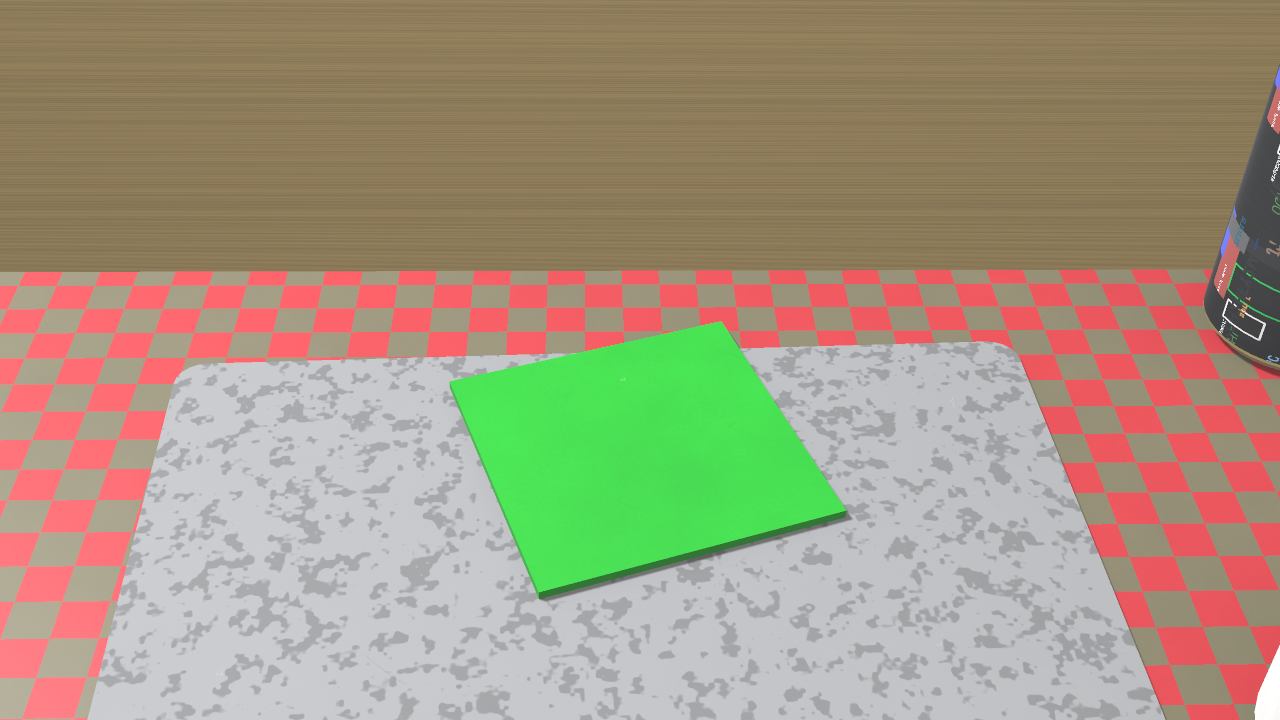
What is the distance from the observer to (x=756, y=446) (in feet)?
1.435

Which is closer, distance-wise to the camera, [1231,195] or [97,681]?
[97,681]

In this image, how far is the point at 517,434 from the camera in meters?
0.439

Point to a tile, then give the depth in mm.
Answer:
(639, 457), 433 mm

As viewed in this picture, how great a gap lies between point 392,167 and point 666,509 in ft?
1.741

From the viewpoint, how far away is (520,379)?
458 mm

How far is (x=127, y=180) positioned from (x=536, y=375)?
531mm

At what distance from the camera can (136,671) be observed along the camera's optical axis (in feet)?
1.230

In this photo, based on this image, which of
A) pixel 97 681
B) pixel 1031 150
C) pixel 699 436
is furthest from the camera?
pixel 1031 150

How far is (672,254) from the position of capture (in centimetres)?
94.8

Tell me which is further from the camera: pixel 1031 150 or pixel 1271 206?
pixel 1031 150

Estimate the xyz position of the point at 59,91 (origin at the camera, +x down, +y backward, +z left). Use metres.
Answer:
(-0.152, -0.862, 0.329)

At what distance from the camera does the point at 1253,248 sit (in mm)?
457

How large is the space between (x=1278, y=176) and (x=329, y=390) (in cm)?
28.6

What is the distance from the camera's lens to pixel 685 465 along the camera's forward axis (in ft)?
1.414

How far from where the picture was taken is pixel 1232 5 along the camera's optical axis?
84.9 cm

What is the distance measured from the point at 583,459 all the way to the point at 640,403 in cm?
2.9

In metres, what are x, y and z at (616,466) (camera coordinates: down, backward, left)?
(0.030, -0.430, 0.007)
